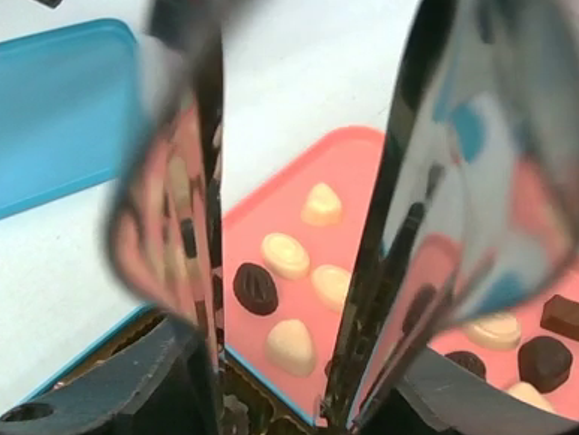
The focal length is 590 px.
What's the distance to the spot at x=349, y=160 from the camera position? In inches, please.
17.9 inches.
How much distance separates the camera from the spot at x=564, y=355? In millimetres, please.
344 millimetres.
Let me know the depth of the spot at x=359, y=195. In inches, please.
17.0 inches.
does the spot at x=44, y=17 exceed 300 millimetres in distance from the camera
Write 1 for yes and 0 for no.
1
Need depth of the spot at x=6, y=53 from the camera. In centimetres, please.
52.0 centimetres.
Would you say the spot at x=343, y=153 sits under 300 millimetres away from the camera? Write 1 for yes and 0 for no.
0
